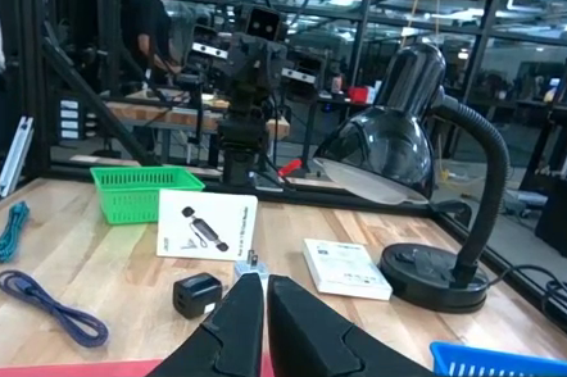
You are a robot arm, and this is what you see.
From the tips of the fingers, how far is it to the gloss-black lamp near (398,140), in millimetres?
353 millimetres
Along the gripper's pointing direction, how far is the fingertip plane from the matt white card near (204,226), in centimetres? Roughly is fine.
38 centimetres
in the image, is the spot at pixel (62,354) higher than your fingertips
No
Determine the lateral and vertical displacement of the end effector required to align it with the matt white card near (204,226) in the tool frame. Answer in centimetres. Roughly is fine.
Left: 4 centimetres and down: 13 centimetres
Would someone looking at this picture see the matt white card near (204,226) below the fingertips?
No
